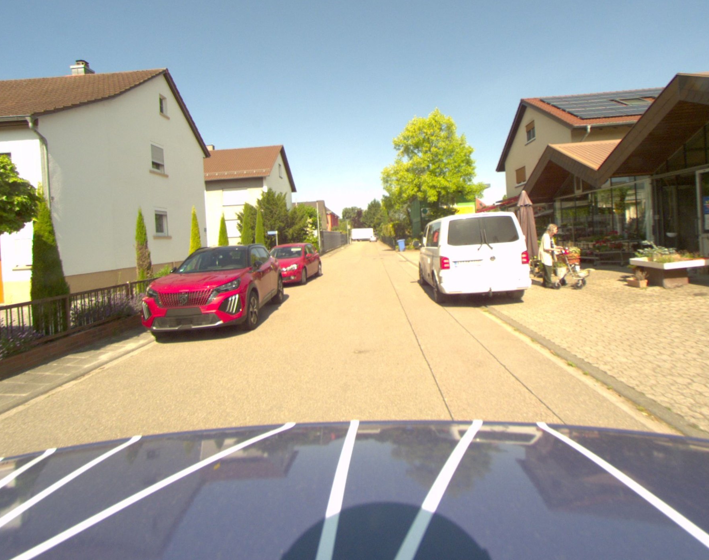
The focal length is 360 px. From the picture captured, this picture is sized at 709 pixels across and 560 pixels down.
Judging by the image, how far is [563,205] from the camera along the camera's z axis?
1627cm

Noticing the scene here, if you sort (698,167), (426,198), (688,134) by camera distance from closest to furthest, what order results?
(688,134)
(698,167)
(426,198)

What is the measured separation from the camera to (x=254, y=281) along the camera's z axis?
7038 millimetres

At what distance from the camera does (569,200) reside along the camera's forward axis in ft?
50.7

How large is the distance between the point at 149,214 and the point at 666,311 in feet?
53.1

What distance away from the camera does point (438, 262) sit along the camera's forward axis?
755 centimetres

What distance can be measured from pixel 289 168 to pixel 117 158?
26.1 meters

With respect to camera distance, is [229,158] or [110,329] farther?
[229,158]

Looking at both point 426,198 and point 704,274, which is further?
point 426,198

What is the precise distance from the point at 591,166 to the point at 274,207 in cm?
2193

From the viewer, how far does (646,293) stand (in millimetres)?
7874

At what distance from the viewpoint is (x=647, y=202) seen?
36.1ft

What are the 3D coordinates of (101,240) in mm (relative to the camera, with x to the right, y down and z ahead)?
(-8241, -1307, 11826)

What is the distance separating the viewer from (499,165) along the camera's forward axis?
27758 millimetres

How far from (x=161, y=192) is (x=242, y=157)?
65.3 ft

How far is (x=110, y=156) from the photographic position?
1209 centimetres

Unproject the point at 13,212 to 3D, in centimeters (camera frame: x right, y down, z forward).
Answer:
(-415, -84, 438)

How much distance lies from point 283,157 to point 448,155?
54.2ft

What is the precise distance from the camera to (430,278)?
8527mm

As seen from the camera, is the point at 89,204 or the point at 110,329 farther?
the point at 89,204

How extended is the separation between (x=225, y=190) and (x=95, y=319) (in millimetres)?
26541

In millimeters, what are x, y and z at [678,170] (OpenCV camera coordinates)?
(9502, -3215, 10332)

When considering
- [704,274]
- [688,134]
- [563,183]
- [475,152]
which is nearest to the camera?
[704,274]
